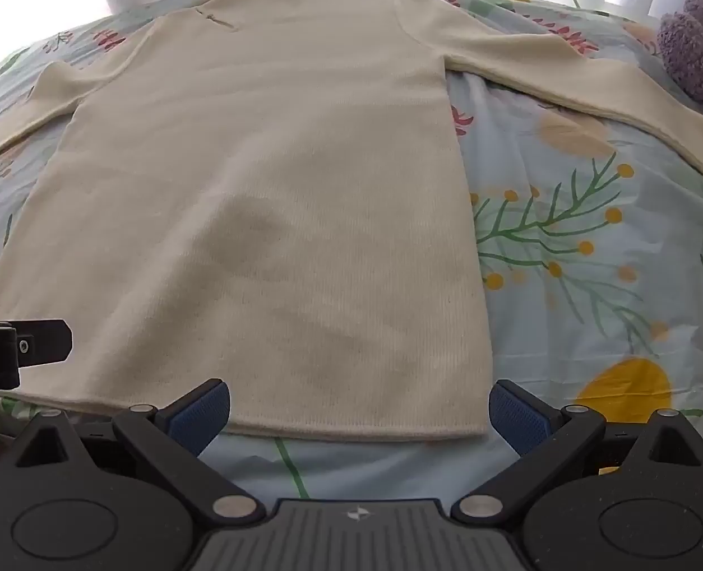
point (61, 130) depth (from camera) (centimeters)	35
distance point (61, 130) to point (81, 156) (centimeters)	9
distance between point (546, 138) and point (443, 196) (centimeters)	11
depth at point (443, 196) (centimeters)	26
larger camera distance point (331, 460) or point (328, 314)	point (328, 314)
